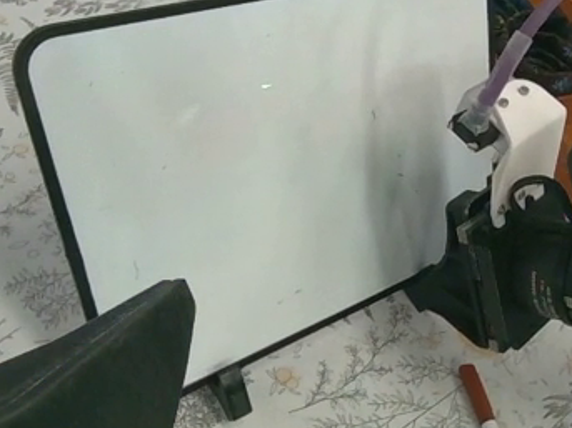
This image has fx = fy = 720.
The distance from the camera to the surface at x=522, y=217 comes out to 384 millimeters.
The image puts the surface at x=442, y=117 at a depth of 466 millimeters.
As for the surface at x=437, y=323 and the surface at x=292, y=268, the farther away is the surface at x=437, y=323.
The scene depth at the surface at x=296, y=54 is 399 millimeters.
